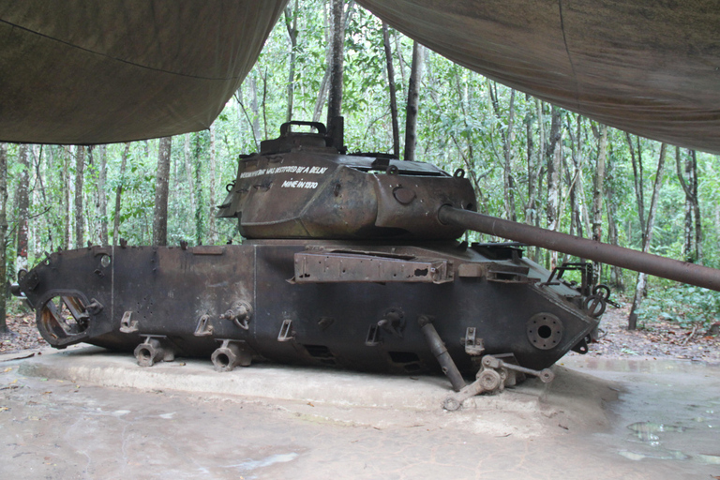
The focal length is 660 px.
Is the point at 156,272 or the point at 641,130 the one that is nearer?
the point at 641,130

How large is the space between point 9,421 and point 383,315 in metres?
3.39

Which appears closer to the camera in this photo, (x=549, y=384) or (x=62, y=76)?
(x=62, y=76)

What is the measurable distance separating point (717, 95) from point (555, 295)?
2.56 metres

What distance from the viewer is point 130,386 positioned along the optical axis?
7.02 m

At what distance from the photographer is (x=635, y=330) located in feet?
36.9

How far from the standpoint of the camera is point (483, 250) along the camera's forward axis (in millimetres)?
7203

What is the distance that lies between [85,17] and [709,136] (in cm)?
379

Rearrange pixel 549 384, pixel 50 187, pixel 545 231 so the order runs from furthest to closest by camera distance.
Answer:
pixel 50 187 → pixel 549 384 → pixel 545 231

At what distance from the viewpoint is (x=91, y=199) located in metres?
22.4

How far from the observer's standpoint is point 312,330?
6.67 meters

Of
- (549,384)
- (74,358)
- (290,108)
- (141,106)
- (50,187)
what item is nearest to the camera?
(141,106)

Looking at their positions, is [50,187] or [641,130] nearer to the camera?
[641,130]

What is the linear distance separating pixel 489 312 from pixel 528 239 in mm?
817

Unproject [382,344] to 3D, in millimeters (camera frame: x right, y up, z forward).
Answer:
(223, -1014, 6398)

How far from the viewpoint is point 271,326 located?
684cm

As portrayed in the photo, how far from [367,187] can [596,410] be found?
9.85ft

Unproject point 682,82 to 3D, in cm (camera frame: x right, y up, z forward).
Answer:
(186, 91, 380)

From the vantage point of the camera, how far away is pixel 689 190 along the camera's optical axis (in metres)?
14.1

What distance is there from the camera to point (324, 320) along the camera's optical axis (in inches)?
256

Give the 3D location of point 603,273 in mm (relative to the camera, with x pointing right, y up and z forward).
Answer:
(7601, -1040, 20609)

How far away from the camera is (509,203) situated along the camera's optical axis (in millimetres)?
14180

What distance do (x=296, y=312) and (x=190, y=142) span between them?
15.4 metres
